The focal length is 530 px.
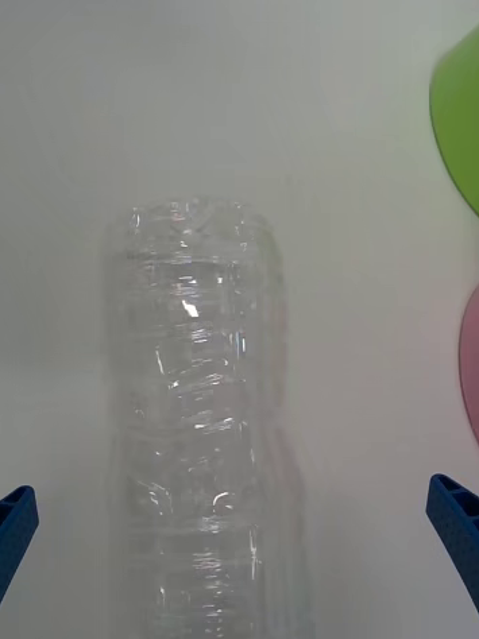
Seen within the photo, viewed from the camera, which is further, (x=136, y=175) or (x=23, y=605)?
(x=136, y=175)

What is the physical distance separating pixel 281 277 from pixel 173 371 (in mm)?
73

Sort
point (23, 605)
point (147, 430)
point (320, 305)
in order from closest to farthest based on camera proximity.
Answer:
point (23, 605) < point (147, 430) < point (320, 305)

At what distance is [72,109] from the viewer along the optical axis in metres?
0.223

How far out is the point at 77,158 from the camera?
0.219 m

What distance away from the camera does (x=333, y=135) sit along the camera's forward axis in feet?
0.966

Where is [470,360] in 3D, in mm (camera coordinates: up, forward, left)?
(-23, 293, -127)

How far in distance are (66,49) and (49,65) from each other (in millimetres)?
12

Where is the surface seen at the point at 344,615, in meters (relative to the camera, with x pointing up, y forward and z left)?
(-0.131, 0.228, -0.047)

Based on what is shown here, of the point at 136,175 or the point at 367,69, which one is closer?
the point at 136,175

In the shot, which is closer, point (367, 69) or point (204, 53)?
point (204, 53)

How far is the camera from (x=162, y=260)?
227 millimetres

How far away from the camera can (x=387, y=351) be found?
27.7 centimetres

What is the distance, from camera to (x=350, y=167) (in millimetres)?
294

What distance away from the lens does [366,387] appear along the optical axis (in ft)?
0.865

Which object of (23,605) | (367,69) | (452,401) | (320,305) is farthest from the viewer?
(367,69)

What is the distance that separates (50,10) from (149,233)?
0.345 ft

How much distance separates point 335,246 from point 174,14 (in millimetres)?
137

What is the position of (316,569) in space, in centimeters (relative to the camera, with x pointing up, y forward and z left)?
(-10.9, 22.6, -3.4)

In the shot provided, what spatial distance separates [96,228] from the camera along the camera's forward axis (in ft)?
0.708

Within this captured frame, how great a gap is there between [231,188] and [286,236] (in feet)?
0.116

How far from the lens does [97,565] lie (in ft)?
0.607

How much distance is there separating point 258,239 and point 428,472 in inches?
5.80
